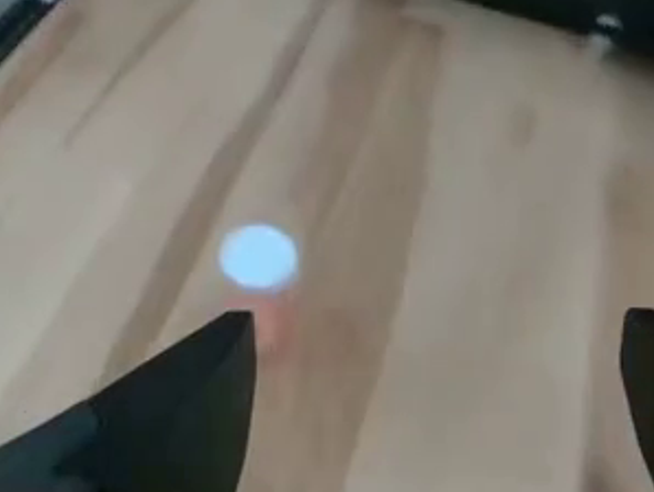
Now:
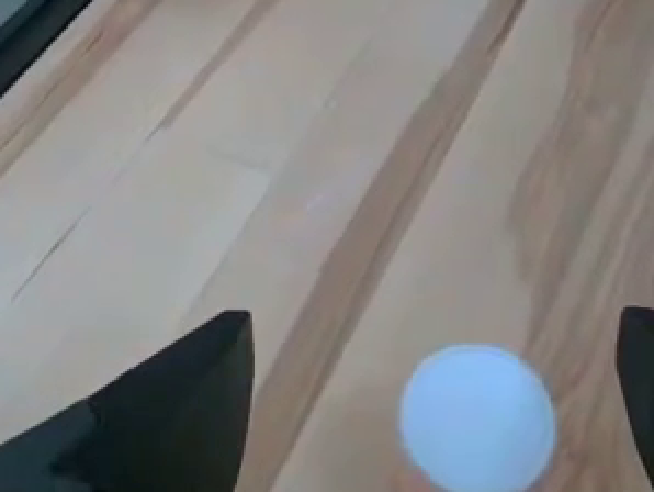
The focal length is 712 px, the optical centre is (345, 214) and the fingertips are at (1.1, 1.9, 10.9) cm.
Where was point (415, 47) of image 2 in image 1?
[225, 97]
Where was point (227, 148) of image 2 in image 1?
[106, 164]
